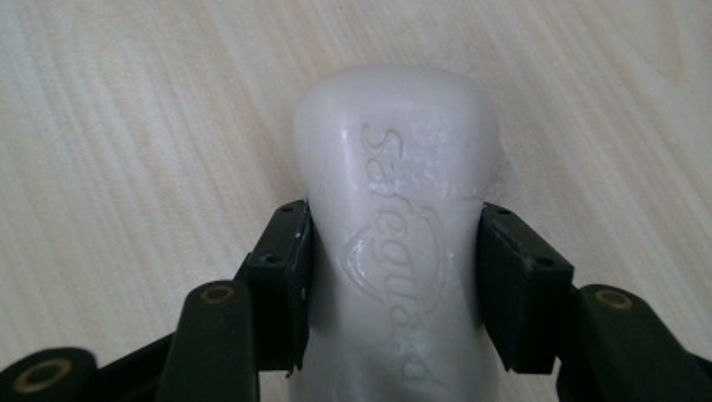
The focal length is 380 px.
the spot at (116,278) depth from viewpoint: 11.9 centimeters.
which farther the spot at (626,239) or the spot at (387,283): The spot at (626,239).
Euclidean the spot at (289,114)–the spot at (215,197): 3.6 centimeters.
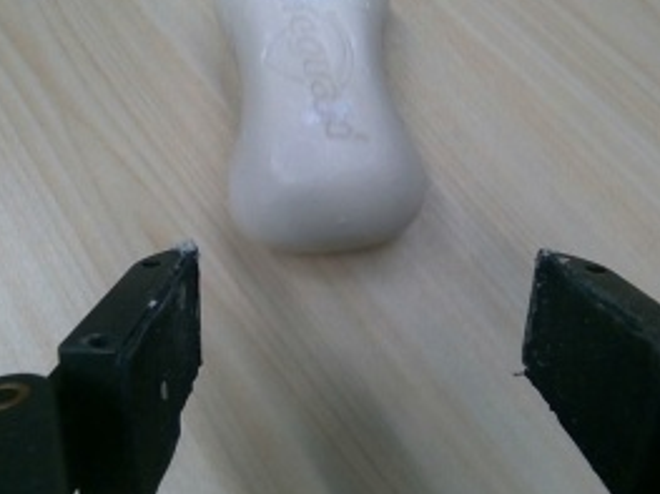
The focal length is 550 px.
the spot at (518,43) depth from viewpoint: 18.4 centimeters.
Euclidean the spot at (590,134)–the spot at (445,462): 11.2 centimeters.
